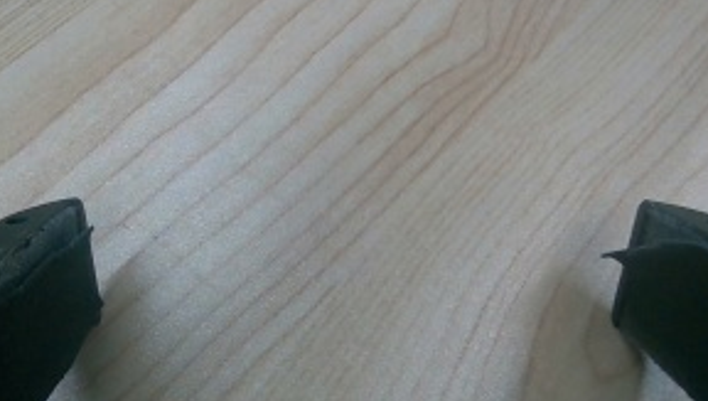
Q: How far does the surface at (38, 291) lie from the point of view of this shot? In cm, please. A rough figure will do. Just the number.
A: 7
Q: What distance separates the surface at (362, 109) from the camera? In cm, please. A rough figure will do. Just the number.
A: 11
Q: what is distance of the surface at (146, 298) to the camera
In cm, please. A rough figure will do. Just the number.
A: 9
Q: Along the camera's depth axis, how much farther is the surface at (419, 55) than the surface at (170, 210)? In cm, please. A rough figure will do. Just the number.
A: 2
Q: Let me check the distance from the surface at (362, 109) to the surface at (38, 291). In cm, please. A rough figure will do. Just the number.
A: 7
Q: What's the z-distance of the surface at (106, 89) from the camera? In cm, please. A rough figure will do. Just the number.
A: 11
